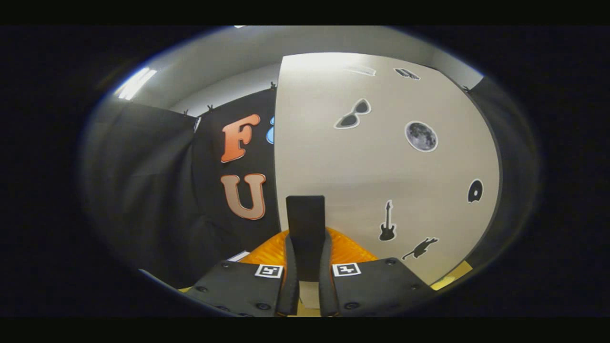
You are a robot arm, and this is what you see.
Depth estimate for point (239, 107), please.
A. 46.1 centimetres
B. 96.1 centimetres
B.
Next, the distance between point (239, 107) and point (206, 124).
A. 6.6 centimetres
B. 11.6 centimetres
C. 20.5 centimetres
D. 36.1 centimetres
D.
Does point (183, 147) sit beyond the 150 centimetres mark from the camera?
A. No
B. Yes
A.
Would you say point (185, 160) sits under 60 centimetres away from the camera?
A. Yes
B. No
B.
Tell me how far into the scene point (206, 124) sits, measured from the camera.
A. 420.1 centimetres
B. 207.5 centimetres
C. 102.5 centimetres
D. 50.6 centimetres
C.
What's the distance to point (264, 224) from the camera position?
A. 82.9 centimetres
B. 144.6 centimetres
A.
